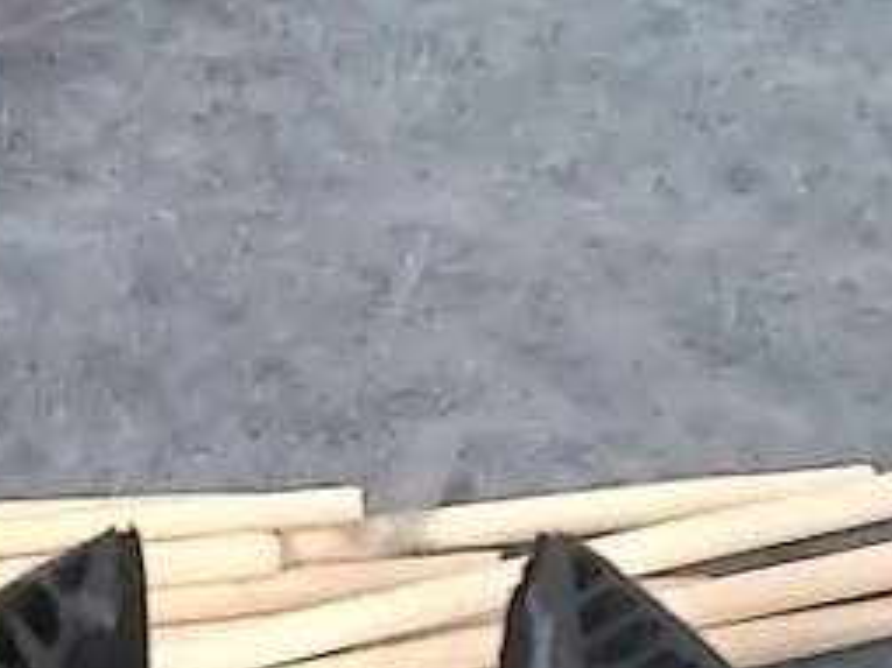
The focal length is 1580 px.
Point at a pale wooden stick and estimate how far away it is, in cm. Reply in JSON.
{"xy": [613, 505], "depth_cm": 19.4}
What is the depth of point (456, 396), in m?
0.205
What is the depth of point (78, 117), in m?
0.238
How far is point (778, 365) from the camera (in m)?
0.202
